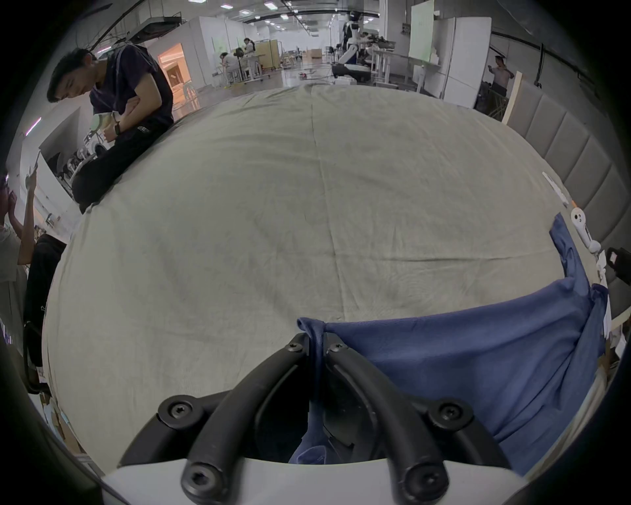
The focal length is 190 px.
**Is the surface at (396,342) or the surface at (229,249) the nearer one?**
the surface at (396,342)

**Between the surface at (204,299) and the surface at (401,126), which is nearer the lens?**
the surface at (204,299)

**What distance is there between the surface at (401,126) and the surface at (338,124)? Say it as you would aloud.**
five inches

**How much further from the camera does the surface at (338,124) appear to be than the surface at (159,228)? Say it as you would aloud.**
four inches

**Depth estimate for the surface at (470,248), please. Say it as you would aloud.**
six inches

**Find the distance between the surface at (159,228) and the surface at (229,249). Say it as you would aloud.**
five inches

